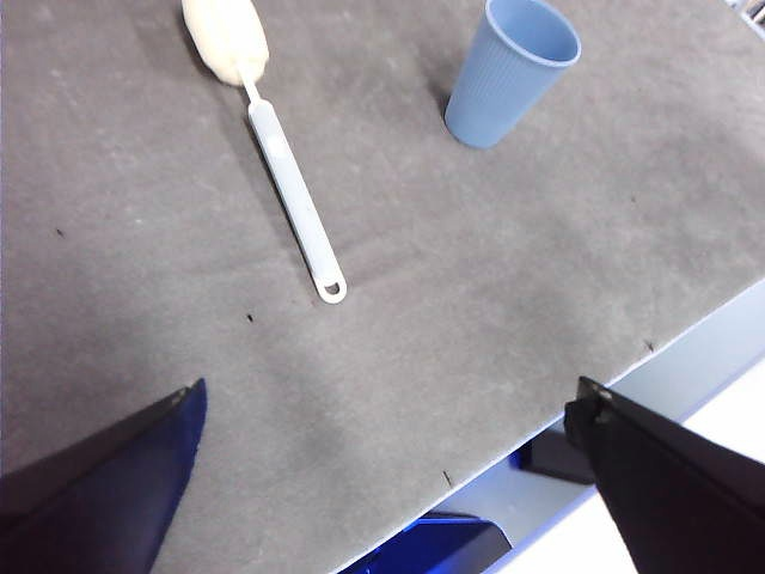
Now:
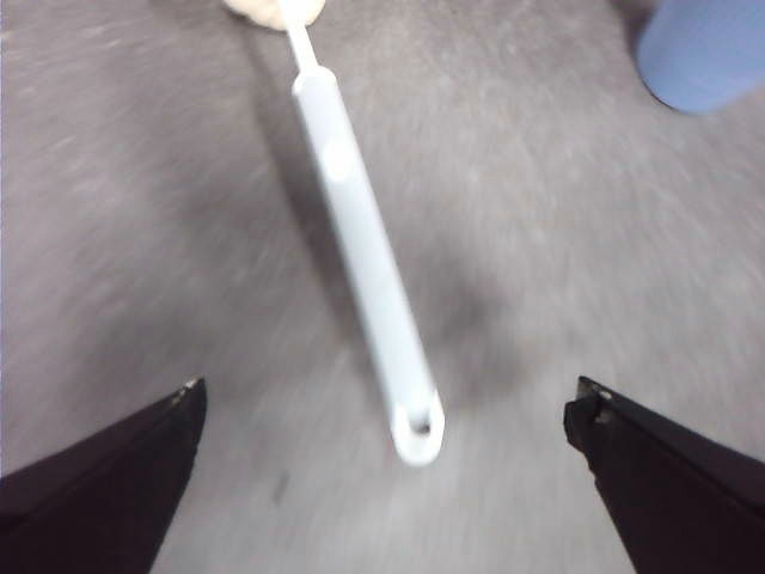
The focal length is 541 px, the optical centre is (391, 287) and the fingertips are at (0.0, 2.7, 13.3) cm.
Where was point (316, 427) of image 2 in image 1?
[269, 287]
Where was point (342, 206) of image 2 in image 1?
[280, 169]
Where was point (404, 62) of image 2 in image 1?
[310, 108]
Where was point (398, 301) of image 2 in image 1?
[316, 221]
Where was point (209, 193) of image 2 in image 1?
[195, 165]
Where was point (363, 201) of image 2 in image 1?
[293, 169]
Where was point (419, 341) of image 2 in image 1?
[329, 245]
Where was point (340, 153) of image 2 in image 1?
[277, 143]
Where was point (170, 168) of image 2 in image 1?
[169, 149]
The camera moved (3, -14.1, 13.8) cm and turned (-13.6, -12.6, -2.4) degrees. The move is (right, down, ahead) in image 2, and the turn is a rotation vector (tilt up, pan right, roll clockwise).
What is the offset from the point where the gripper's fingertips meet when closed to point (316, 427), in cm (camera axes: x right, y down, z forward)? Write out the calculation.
Same point in image 1: (269, 287)
Lens distortion: small
Corrected for the turn = (269, 287) rotated by (13.6, 12.6, 2.4) degrees = (392, 155)
Shift in y = 155 - 427 = -272 px
Pixels from centre = 155 - 287 = -132 px
Depth = (focal length × move down - pixels from centre × move ahead) / shift = (541 × (-14.1) - (-132) × 13.8) / (-272) = (-7628.1 - (-1821.6)) / (-272) = -5806.5 / (-272) = 21.3 cm
Right of the camera = (x - centre x) × depth / focal length = (316 - 391) × 21.3 / 541 = -3.0 cm
Down from the camera = (y - centre y) × depth / focal length = (427 - 287) × 21.3 / 541 = 5.5 cm
Offset = (right, down, depth) - fingertips = (-3.0, 5.5, 21.3) - (0.0, 2.7, 13.3) = (-3.0, 2.8, 8.0) cm
Between the fingers? no
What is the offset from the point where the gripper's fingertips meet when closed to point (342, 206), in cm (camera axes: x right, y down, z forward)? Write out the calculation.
Same point in image 1: (280, 169)
Lens distortion: small
Corrected for the turn = (280, 169) rotated by (13.6, 12.6, 2.4) degrees = (405, 25)
Shift in y = 25 - 206 = -181 px
Pixels from centre = 25 - 287 = -262 px
Depth = (focal length × move down - pixels from centre × move ahead) / shift = (541 × (-14.1) - (-262) × 13.8) / (-181) = (-7628.1 - (-3615.6)) / (-181) = -4012.5 / (-181) = 22.2 cm
Right of the camera = (x - centre x) × depth / focal length = (342 - 391) × 22.2 / 541 = -2.0 cm
Down from the camera = (y - centre y) × depth / focal length = (206 - 287) × 22.2 / 541 = -3.3 cm
Offset = (right, down, depth) - fingertips = (-2.0, -3.3, 22.2) - (0.0, 2.7, 13.3) = (-2.0, -6.0, 8.9) cm
Between the fingers? no
